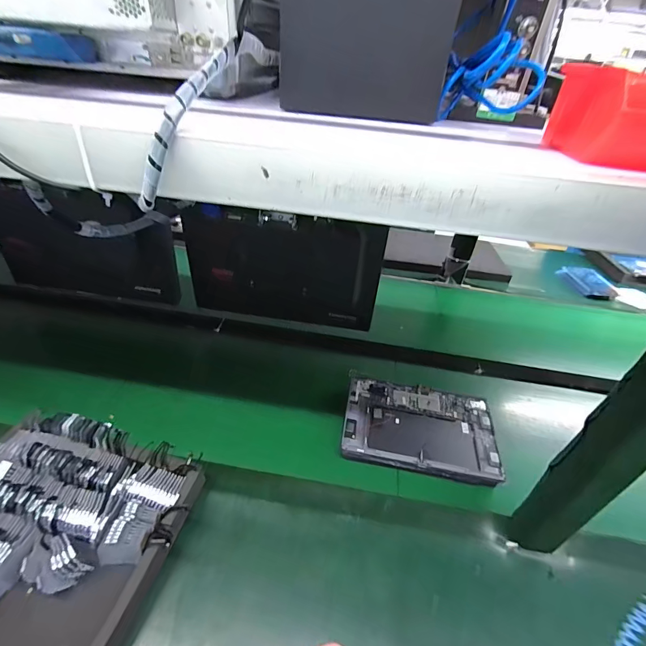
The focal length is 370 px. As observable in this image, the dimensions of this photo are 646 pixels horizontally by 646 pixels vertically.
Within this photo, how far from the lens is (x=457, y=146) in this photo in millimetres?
335

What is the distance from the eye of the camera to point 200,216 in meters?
0.630

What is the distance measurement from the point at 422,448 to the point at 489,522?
131mm

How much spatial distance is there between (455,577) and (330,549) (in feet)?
0.532

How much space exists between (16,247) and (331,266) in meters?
0.691

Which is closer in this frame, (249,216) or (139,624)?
(139,624)

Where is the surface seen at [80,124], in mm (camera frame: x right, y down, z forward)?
(-189, -155, 285)

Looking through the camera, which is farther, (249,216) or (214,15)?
(249,216)

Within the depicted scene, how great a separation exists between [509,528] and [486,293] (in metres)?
0.655

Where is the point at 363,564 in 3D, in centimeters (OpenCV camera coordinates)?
(5.2, 31.2, 47.2)

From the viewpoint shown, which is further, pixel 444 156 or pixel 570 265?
pixel 570 265

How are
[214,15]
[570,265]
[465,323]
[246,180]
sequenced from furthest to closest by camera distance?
[570,265] > [465,323] > [214,15] > [246,180]

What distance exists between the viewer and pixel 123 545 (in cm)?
43.3

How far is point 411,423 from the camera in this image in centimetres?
62.9

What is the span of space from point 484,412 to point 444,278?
482mm

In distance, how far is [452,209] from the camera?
277 mm

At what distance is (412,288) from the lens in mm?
1025

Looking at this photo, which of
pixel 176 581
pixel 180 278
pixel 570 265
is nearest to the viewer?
pixel 176 581

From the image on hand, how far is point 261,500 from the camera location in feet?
1.684

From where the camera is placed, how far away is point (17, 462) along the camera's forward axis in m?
0.490

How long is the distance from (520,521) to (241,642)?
1.245 feet

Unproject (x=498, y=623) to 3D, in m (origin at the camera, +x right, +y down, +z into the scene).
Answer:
(0.209, 0.358, 0.435)

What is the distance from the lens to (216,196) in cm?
29.8
